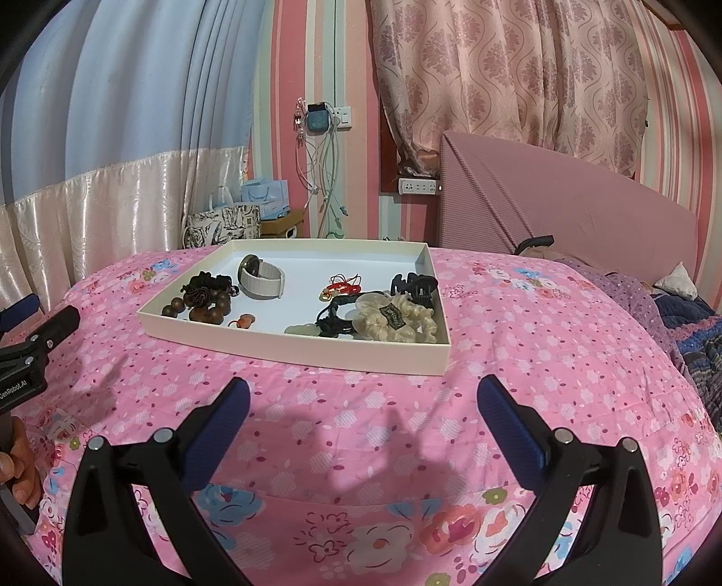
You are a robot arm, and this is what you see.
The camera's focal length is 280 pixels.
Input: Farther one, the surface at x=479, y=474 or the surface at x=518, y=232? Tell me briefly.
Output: The surface at x=518, y=232 is more distant.
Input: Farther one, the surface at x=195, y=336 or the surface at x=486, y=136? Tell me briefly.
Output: The surface at x=486, y=136 is more distant.
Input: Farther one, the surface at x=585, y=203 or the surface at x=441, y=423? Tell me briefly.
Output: The surface at x=585, y=203 is more distant.
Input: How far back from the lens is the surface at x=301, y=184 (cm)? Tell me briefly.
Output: Estimated at 106.0 cm.
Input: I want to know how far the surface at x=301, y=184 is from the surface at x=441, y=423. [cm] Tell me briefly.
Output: Best guess: 108.3 cm.
